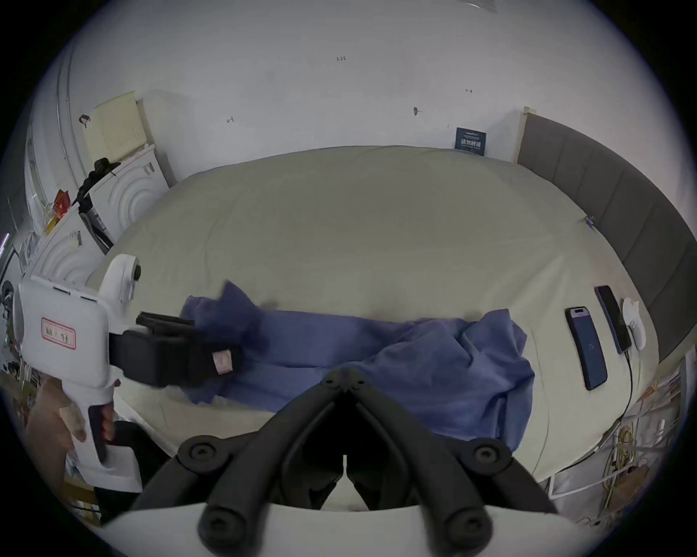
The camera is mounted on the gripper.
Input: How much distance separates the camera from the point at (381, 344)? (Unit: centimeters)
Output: roughly 19.8 cm
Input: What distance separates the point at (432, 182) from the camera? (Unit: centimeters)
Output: roughly 50.5 cm
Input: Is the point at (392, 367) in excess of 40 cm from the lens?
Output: no
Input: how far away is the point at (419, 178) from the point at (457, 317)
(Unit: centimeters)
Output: roughly 44.2 cm
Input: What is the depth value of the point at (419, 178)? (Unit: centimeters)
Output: roughly 52.3 cm
